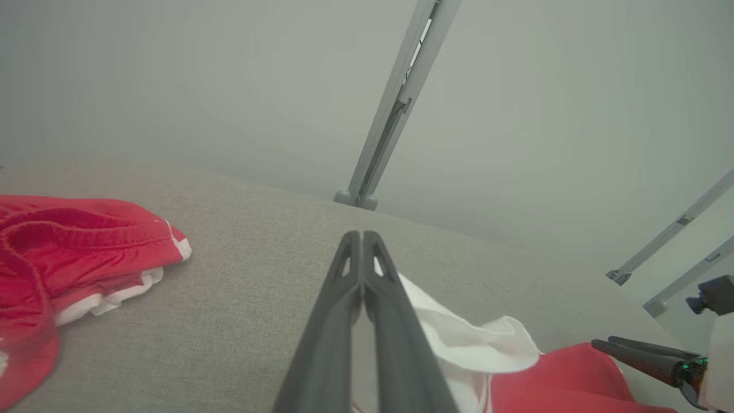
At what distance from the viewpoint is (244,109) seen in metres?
0.586

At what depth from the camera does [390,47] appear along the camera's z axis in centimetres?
54.3

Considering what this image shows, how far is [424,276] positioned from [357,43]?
45.6 cm

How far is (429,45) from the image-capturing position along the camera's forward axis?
0.554 metres

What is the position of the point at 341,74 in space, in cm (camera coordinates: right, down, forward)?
(-5.4, -29.3, 56.5)

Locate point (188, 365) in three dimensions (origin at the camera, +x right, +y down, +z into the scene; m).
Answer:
(-0.127, 0.104, 0.194)

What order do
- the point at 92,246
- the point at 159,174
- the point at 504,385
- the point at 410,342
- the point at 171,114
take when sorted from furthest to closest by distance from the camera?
1. the point at 171,114
2. the point at 159,174
3. the point at 504,385
4. the point at 92,246
5. the point at 410,342

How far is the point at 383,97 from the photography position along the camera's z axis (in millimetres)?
600

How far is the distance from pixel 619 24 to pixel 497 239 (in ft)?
1.881

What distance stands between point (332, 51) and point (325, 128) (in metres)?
0.152

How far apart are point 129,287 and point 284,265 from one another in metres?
0.128

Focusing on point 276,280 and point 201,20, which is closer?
point 276,280

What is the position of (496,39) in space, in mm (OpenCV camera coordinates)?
(258, -360, 552)

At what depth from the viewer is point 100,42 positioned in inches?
19.10

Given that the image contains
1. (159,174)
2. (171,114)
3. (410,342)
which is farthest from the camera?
(171,114)

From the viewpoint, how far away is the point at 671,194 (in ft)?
2.590

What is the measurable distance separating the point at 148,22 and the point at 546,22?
0.748 meters

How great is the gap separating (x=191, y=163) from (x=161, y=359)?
577 millimetres

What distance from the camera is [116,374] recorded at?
175 millimetres

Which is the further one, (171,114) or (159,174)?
(171,114)

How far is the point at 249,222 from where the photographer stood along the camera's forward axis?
1.090 ft

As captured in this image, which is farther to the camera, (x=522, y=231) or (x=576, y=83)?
(x=522, y=231)

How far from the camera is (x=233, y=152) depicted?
0.640 metres
